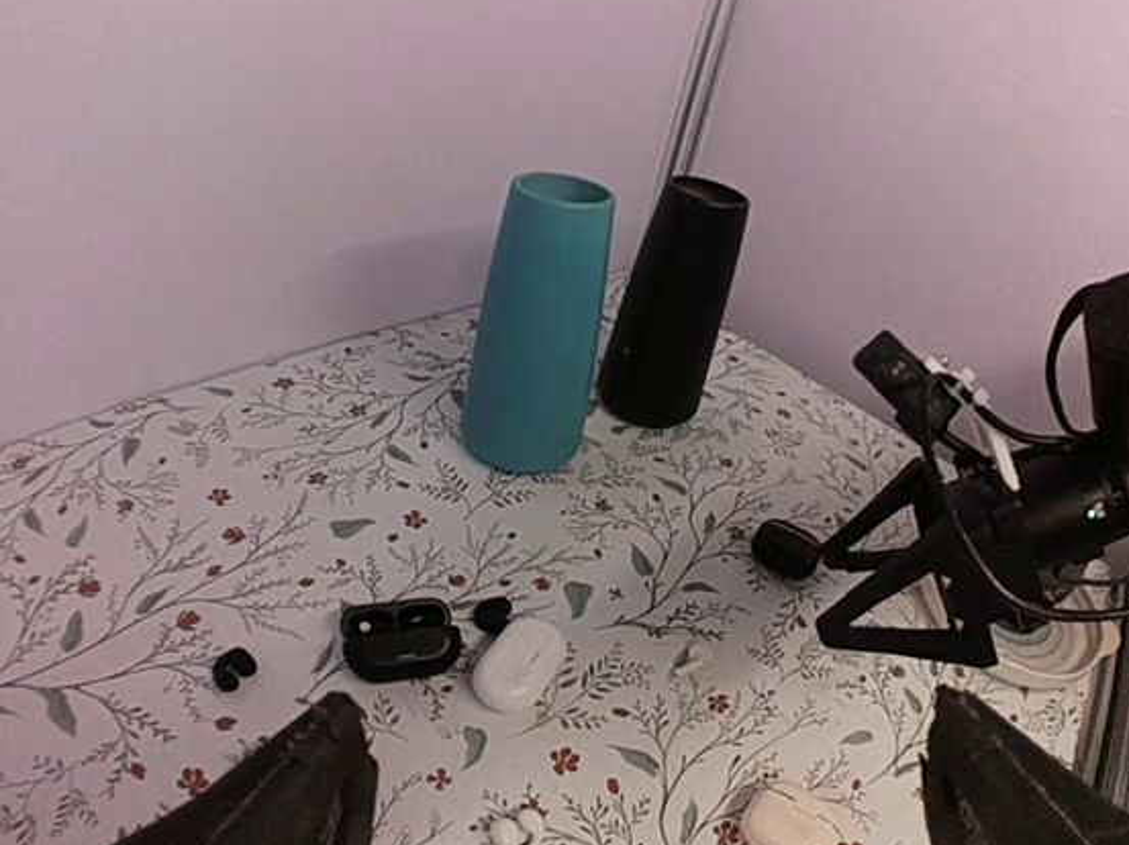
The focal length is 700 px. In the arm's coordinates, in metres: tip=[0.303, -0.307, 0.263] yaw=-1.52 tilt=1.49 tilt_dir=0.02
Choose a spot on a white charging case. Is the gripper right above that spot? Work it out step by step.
White charging case: pixel (519, 662)
Spot straight below the gripper: below the picture
Gap right in the picture: about -0.012 m
Gap up in the picture: about 0.178 m
Picture right, in the arm's axes = (cos(yaw), sin(yaw)) = (cos(-1.52), sin(-1.52)) = (0.051, -0.999)
Picture up, in the arm's axes = (-sin(yaw), cos(yaw)) = (0.999, 0.051)
Move = gap right * picture right + gap up * picture up = -0.012 * (0.051, -0.999) + 0.178 * (0.999, 0.051) = (0.177, 0.021) m
New position = tip + move = (0.303, -0.307) + (0.177, 0.021) = (0.480, -0.286) m
Distance to move = sqrt(0.177^2 + 0.021^2) = 0.178 m
Lined up (within 0.02 m)? 0.178 >= 0.02, so no
